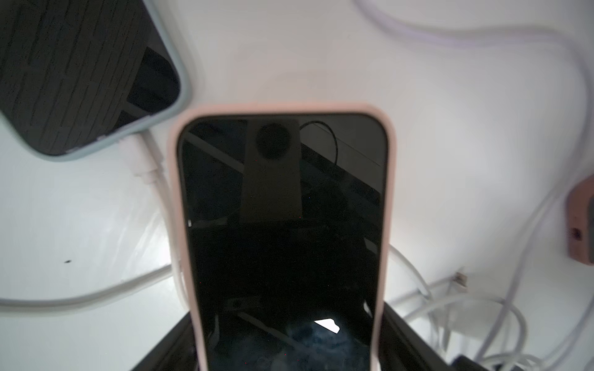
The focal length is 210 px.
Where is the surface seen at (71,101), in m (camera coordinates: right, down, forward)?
(-0.094, -0.035, 0.088)

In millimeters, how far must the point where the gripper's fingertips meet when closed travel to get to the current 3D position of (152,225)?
85

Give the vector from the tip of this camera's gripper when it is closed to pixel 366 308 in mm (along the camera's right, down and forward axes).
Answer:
(29, -7, -14)

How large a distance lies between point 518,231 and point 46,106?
11.76 inches

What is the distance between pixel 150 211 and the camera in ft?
0.366

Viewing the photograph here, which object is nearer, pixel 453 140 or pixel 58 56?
pixel 58 56

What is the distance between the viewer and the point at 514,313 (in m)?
0.185

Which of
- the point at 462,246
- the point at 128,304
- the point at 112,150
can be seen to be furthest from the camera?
the point at 462,246

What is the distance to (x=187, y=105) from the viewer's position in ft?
0.339

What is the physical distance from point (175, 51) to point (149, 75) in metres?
0.017

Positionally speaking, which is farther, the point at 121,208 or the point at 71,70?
the point at 121,208

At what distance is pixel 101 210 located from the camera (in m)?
0.107

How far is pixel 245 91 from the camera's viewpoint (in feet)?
0.349

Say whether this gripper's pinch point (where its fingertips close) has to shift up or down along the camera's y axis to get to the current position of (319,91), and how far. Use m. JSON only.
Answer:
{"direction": "up", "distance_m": 0.100}

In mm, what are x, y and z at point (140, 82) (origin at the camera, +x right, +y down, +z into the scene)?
(-67, -44, 91)

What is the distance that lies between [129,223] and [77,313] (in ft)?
0.199

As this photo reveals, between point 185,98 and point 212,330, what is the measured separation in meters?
0.096

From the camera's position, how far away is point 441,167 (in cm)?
13.8

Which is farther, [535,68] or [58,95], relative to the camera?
[535,68]

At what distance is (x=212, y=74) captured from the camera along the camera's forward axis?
10.2 cm

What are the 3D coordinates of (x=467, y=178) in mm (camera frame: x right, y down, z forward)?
(121, -8, 144)

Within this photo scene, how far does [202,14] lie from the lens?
0.095m

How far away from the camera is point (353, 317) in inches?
3.18

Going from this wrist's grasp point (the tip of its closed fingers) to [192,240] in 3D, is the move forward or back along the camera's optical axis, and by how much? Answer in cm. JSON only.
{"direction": "back", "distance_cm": 2.4}

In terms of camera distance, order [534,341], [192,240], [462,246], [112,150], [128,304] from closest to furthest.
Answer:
[192,240] < [112,150] < [128,304] < [462,246] < [534,341]

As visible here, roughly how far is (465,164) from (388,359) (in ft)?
0.417

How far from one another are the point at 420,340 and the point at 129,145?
0.143m
